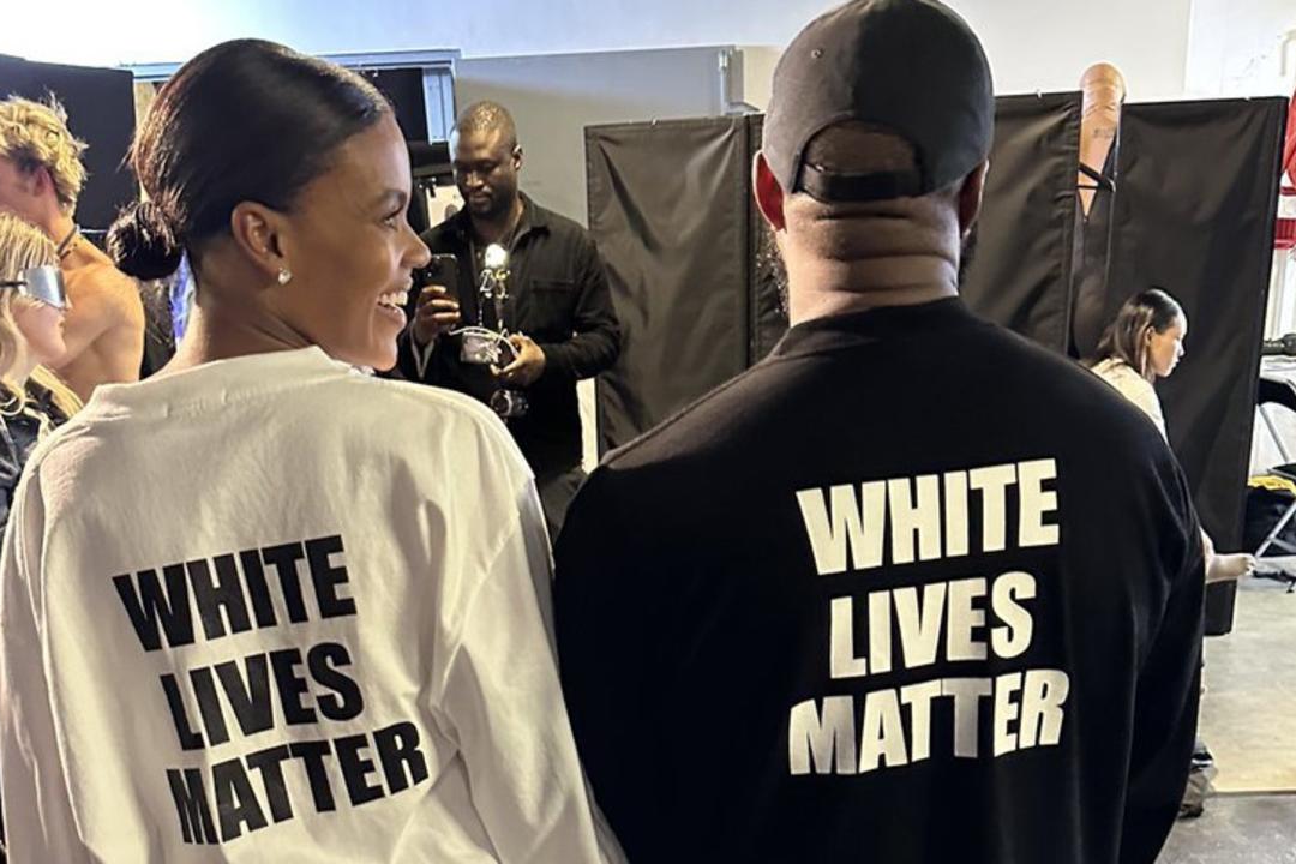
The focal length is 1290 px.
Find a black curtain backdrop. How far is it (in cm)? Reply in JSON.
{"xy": [1009, 279], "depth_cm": 404.4}
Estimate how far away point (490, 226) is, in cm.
357.5
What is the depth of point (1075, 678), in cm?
156.0
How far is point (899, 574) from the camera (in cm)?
149.7
